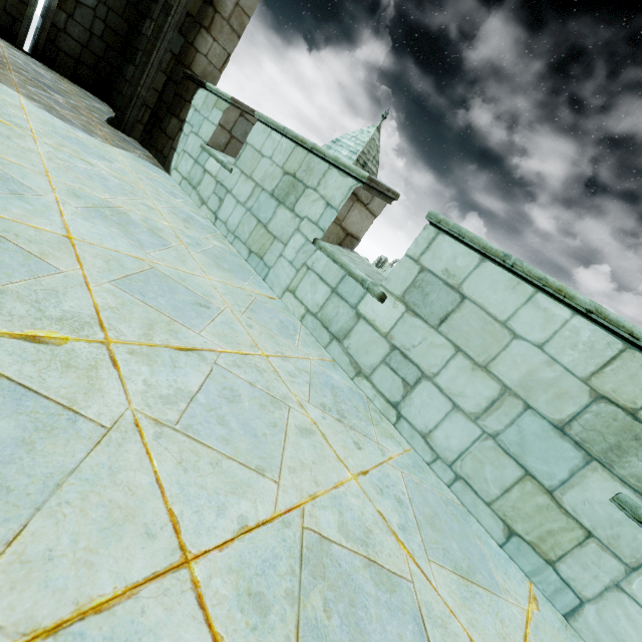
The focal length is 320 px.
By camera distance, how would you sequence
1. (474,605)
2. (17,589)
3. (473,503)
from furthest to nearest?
(473,503) → (474,605) → (17,589)

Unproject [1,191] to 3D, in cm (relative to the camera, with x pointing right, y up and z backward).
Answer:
(-207, 84, -208)

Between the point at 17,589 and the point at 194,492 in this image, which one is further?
the point at 194,492

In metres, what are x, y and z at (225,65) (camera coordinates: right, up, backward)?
(-1.92, 5.11, -6.43)

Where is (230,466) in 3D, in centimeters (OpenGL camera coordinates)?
(-40, -64, -140)

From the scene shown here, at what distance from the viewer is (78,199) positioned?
269cm

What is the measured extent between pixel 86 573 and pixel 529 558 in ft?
8.34

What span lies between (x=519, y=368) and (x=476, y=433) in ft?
1.88

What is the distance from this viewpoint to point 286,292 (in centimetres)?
374

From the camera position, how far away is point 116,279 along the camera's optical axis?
6.75 ft

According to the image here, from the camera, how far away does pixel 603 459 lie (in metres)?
1.99

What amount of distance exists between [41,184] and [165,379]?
7.07 ft

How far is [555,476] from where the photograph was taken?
2.12 meters

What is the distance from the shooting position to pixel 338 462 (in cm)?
190

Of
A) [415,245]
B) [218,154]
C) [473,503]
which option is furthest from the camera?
[218,154]

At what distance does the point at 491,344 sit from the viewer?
2.44m

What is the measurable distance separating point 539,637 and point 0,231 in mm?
3643

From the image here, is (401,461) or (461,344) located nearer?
(401,461)

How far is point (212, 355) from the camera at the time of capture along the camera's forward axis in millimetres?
2008

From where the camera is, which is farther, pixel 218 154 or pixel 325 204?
pixel 218 154

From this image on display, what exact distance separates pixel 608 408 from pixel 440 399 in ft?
3.34

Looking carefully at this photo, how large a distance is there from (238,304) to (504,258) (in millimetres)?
2224

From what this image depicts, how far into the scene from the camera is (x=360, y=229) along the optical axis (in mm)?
3816
